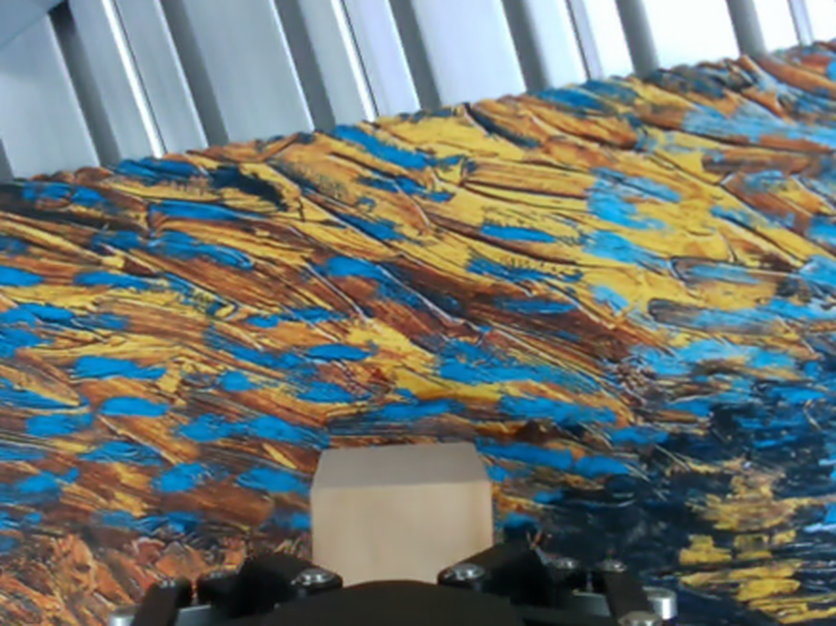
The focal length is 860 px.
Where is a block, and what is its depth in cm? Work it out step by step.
Pixel: (402, 507)
Edge pixels: (313, 517), (492, 510)
Apparent size = √((492 - 313)² + (517 - 510)²) = 179 px
Real size ≈ 5.9 cm
Depth = focal length × real size / apparent size = 860 × 5.9 / 179 = 28.3 cm
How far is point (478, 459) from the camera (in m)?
0.313
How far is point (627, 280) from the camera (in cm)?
33.8
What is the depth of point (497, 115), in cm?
33.0
